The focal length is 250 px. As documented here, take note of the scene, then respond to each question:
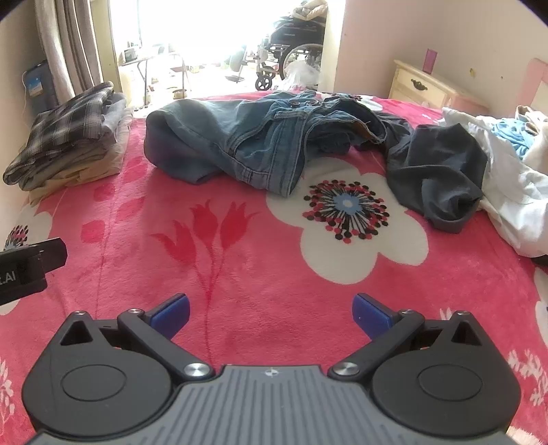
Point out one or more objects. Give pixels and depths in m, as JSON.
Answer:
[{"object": "pink floral blanket", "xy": [240, 246], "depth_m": 0.300}, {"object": "wheelchair", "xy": [291, 48], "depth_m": 1.573}, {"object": "dark grey garment", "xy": [438, 171], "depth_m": 0.366}, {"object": "cream nightstand", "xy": [425, 86], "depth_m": 1.054}]

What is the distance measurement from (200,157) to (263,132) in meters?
0.101

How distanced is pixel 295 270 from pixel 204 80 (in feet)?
7.858

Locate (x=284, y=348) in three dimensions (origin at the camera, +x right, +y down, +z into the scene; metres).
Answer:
(0.010, 0.105, 0.221)

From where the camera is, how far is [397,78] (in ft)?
4.115

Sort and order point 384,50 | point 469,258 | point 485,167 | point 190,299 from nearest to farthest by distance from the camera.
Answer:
point 190,299
point 469,258
point 485,167
point 384,50

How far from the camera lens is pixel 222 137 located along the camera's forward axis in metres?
0.344

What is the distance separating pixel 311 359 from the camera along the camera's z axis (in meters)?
0.214

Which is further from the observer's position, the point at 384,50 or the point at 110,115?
the point at 384,50

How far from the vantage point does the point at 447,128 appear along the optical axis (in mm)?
401

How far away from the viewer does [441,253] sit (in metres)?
0.302

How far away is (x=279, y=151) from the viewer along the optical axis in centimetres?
33.5

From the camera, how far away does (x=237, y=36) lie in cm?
164.1

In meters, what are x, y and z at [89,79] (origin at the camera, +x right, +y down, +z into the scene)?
(-1.027, -0.870, 0.942)

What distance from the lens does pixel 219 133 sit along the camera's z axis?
0.345m

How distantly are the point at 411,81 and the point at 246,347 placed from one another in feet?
5.265

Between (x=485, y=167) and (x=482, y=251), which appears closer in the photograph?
(x=482, y=251)

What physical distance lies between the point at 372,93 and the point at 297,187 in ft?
5.048
